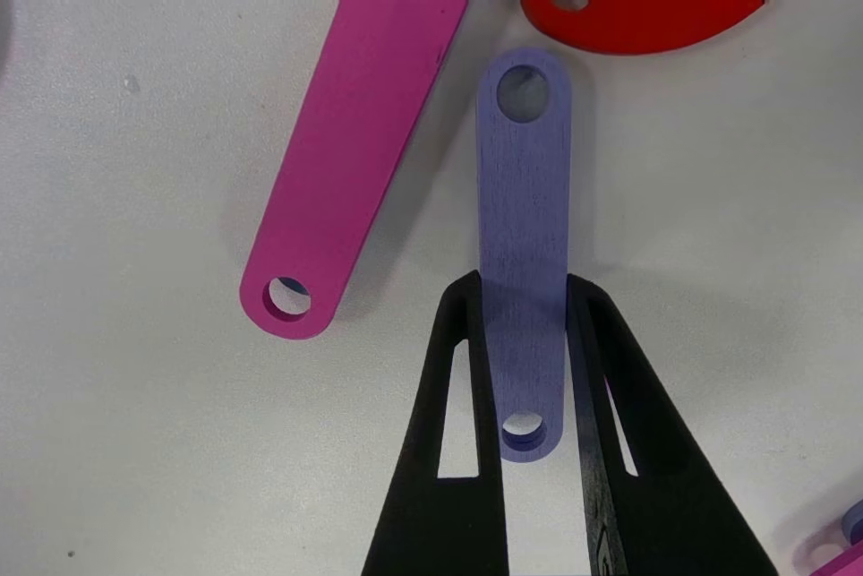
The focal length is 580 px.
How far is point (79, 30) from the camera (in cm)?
10.9
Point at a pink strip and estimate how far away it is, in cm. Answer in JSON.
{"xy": [346, 169], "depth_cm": 11.1}
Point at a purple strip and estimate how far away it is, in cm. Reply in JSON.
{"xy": [522, 225], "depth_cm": 11.1}
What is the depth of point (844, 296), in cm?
13.2
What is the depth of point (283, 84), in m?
0.113
